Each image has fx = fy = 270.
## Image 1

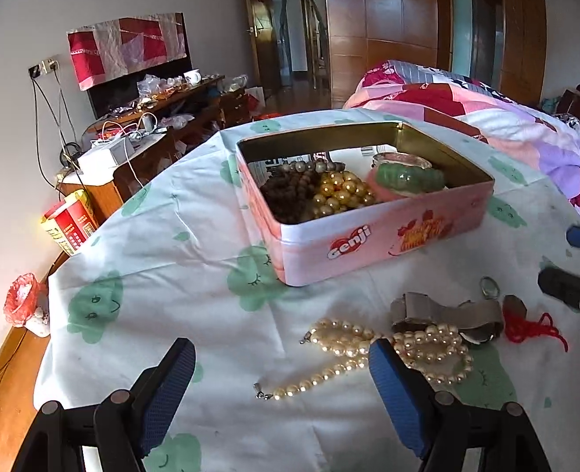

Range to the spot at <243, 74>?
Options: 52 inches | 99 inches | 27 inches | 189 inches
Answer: 99 inches
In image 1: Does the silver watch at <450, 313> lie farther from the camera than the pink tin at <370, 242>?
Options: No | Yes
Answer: No
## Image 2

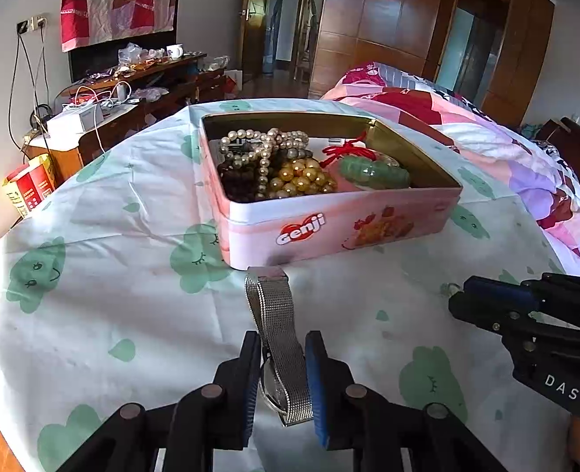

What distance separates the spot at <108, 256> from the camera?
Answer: 5 inches
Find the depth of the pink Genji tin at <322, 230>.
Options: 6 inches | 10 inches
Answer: 6 inches
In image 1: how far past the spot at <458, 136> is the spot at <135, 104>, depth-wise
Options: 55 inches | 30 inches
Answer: 30 inches
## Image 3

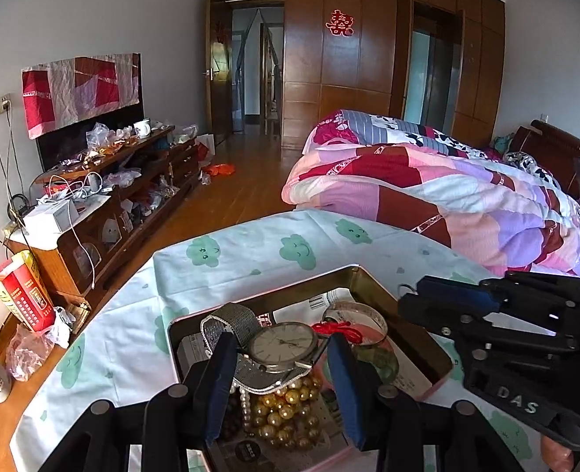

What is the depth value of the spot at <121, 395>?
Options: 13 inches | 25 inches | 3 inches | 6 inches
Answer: 6 inches
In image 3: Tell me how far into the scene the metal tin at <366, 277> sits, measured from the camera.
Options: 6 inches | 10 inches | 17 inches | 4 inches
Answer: 10 inches
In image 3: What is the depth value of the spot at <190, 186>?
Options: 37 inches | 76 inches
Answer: 76 inches
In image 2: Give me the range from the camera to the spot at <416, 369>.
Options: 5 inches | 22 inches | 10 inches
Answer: 5 inches
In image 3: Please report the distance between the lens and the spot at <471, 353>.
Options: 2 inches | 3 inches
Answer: 3 inches
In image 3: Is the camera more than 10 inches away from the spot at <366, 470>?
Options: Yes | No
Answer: No
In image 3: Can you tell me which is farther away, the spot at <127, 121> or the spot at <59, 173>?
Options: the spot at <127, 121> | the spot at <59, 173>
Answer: the spot at <127, 121>
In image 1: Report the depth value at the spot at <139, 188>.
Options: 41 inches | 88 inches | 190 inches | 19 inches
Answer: 41 inches
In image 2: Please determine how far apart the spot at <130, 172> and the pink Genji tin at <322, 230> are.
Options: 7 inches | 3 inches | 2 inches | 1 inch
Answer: 7 inches
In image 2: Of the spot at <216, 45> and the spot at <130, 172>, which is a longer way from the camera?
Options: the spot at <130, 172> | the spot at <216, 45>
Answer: the spot at <216, 45>
